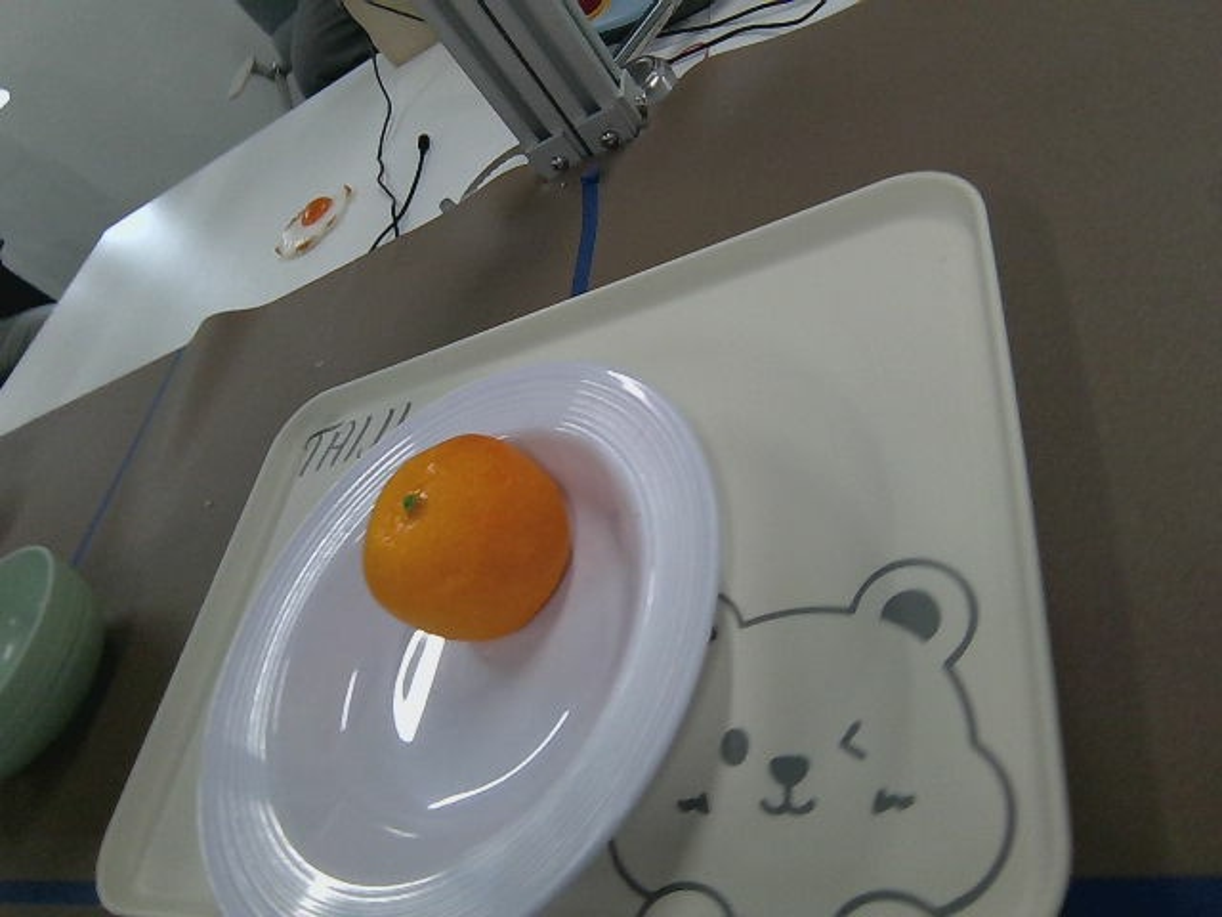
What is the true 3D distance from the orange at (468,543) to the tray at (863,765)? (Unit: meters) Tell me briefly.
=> Around 0.141 m, point to point.
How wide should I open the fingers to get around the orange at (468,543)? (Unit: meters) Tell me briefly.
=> 0.070 m wide.
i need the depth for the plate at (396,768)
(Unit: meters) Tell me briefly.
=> 0.325 m, roughly.
